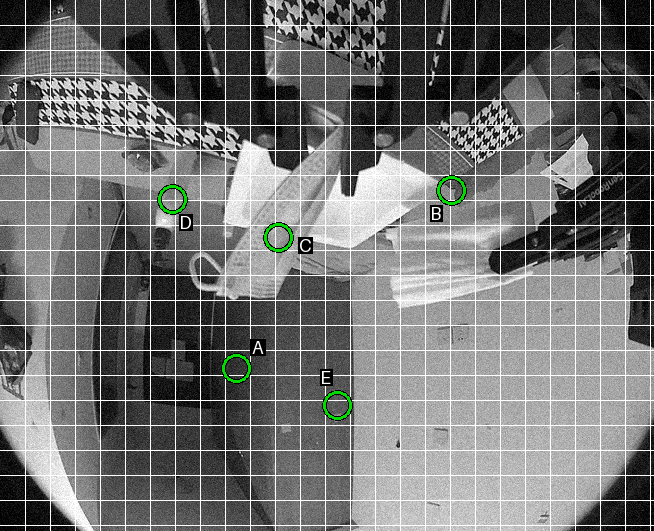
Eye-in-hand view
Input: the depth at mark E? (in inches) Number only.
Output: 55.3
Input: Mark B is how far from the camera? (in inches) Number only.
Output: 46.8
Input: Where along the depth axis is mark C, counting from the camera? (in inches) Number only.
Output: 4.4
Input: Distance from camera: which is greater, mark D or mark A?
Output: mark A
